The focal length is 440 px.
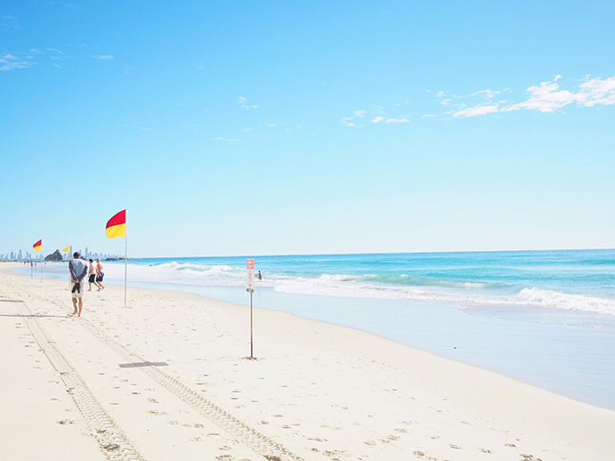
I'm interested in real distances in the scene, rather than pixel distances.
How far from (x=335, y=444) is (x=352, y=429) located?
530 millimetres

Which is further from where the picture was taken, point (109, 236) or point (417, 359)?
point (109, 236)

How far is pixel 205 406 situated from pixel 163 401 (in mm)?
553

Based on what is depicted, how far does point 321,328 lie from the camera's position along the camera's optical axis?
1344cm

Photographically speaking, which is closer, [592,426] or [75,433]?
[75,433]

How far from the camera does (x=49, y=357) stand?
7530mm

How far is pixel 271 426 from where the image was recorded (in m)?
4.84

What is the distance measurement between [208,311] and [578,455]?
1320cm

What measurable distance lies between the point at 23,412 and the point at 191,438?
6.55 ft

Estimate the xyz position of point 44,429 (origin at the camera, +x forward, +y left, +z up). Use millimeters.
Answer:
(4313, 2609, -1980)

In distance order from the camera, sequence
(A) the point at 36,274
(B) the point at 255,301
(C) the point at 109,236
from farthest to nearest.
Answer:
(A) the point at 36,274 > (B) the point at 255,301 > (C) the point at 109,236

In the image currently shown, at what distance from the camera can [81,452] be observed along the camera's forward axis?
3.82 metres

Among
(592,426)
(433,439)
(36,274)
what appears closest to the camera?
(433,439)

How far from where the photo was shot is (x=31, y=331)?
991 centimetres

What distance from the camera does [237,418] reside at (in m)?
5.03

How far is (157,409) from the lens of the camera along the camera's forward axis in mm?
5149

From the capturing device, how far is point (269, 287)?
32.6 meters

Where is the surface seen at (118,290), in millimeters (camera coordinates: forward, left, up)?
(24754, 10750, -3442)

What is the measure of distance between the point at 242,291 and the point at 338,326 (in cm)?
1552

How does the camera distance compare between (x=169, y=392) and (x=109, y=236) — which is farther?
(x=109, y=236)

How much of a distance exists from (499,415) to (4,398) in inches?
252

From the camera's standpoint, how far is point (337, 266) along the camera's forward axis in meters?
76.5

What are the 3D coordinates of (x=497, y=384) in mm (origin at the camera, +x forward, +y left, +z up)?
(7715, -3350, -2720)
